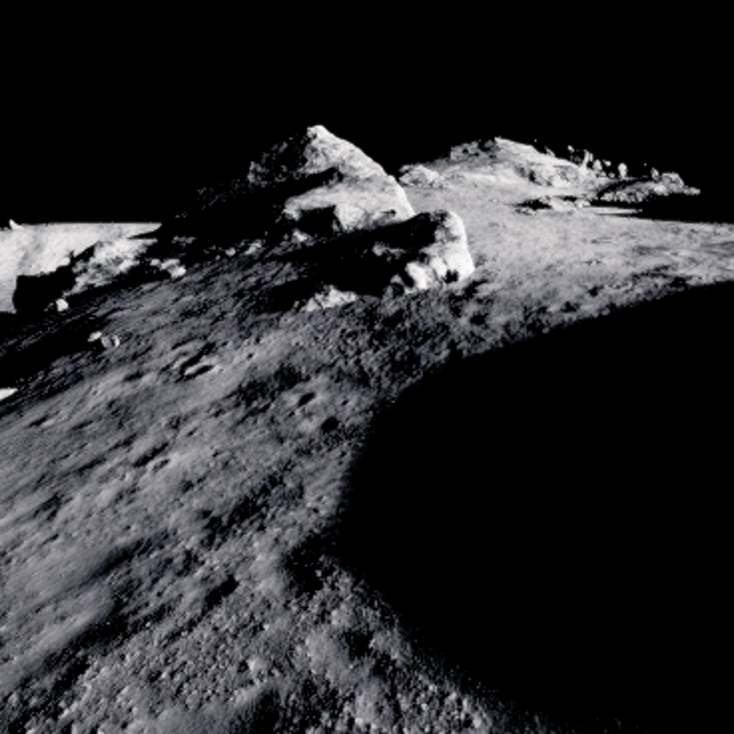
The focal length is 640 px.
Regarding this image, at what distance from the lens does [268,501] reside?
376 inches

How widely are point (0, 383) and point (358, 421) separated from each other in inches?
550

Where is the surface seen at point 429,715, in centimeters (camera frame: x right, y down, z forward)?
(52, 290, 506)

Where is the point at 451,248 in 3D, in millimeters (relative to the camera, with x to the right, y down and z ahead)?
(3288, -4554, 25680)

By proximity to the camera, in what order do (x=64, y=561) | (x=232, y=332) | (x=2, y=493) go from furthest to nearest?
(x=232, y=332) > (x=2, y=493) > (x=64, y=561)

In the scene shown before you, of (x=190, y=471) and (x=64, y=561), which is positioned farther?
(x=190, y=471)

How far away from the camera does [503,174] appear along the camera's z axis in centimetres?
5704

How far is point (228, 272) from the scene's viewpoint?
3114 centimetres

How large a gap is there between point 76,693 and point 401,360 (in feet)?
38.5

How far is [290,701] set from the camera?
537cm

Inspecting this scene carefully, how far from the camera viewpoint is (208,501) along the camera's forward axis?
386 inches

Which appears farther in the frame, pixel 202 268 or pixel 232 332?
pixel 202 268

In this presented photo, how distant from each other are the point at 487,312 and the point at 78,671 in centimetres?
1572

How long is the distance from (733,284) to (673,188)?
41542mm

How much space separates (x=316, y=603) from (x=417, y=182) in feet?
160

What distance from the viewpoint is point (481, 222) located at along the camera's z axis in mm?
35806

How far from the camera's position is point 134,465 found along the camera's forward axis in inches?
457

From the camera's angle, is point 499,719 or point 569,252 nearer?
point 499,719

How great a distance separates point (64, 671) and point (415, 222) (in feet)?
87.0

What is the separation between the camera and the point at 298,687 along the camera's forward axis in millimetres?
5534

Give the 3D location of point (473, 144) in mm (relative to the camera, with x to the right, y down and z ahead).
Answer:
(10630, -22043, 67000)

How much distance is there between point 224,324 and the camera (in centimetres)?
2224

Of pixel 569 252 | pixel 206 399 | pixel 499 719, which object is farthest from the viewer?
pixel 569 252
